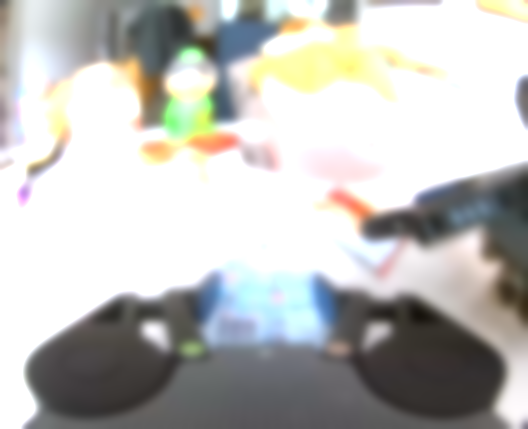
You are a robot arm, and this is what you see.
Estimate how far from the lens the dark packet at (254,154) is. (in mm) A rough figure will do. approx. 313 mm
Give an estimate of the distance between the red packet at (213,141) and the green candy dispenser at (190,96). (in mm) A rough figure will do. approx. 100 mm
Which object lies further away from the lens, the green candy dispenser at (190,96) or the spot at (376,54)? the spot at (376,54)
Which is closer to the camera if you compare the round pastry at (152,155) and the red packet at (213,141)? the round pastry
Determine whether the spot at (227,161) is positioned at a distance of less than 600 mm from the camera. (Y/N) Y
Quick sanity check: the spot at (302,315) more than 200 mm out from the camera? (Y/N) N
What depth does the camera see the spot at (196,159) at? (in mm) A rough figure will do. approx. 264 mm
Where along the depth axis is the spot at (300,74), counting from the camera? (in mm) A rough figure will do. approx. 909 mm
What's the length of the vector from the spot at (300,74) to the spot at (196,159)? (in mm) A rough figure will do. approx. 869 mm
